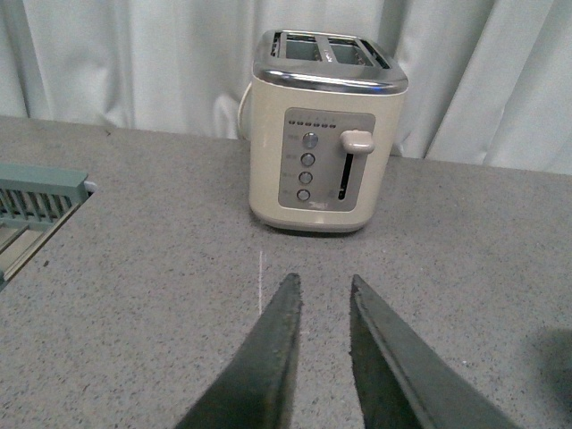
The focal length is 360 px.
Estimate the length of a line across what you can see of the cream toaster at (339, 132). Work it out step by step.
True size ≈ 14.2 cm
Edge pixels: (251, 126), (393, 137)
Apparent size = √((393 - 251)² + (137 - 126)²) = 142 px
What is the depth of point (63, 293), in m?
0.333
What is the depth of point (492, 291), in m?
0.379
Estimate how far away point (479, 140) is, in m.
0.602
